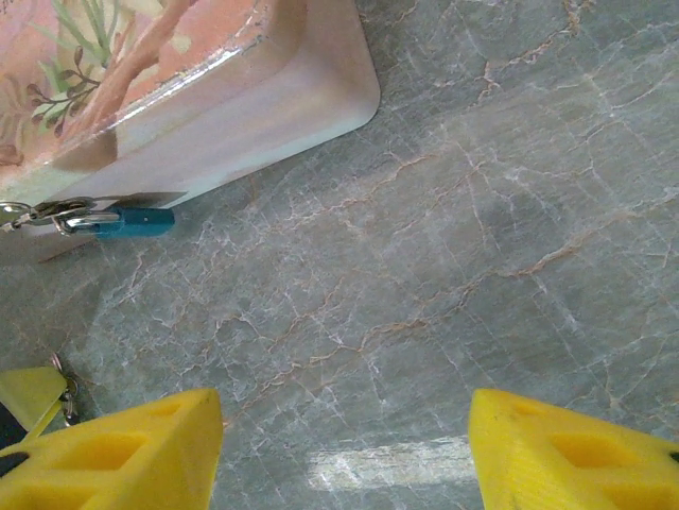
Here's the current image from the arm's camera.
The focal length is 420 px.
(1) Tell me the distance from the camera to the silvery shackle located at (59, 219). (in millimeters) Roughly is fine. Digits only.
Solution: 151
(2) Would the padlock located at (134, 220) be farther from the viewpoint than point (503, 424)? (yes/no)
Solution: Yes
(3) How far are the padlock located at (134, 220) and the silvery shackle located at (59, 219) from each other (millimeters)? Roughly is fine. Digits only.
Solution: 27
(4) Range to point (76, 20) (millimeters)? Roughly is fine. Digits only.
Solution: 107
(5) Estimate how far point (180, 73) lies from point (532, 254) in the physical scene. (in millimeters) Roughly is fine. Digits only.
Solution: 125
